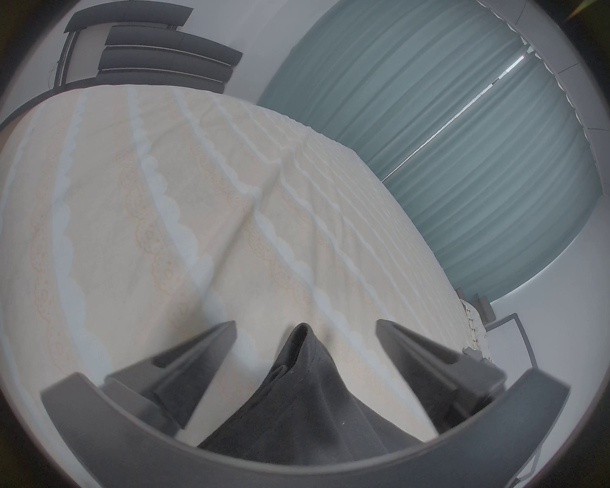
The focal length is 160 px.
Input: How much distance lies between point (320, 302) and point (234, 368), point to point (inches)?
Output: ~3 in
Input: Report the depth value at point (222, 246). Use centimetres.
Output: About 11 cm.
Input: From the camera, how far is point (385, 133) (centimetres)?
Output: 110 cm, roughly.
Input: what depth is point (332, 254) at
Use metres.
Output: Approximately 0.19 m.
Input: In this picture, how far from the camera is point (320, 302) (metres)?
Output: Looks like 0.14 m.
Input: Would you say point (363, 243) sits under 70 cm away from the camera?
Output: Yes.
